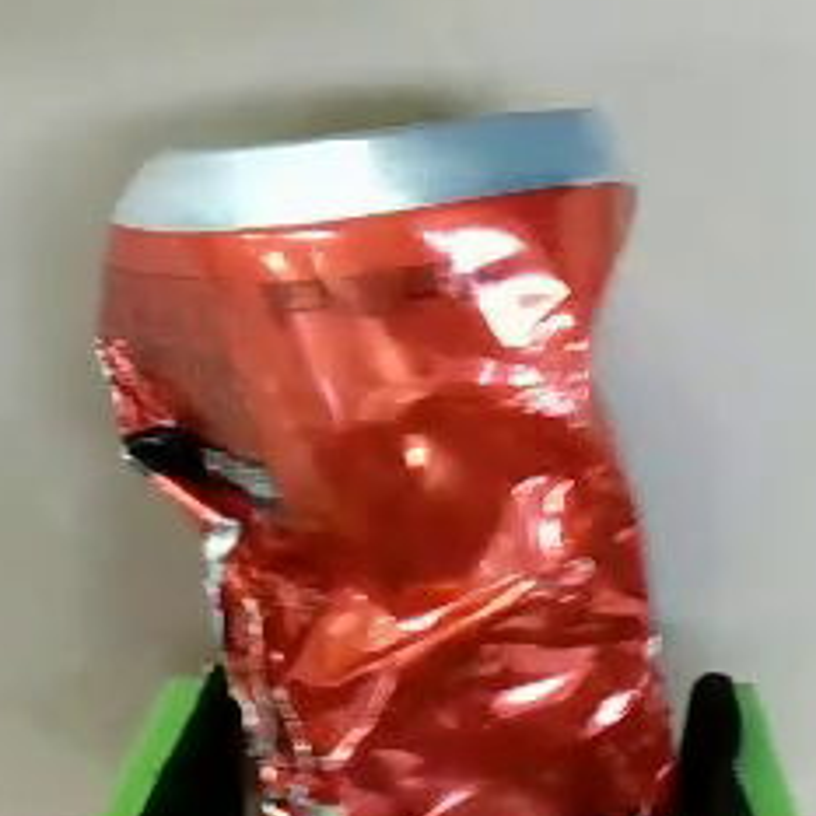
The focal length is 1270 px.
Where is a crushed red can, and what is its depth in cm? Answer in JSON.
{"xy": [348, 323], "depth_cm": 10.4}
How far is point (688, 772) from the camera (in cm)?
13.5
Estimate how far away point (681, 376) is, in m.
0.158
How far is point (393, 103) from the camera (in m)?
0.146
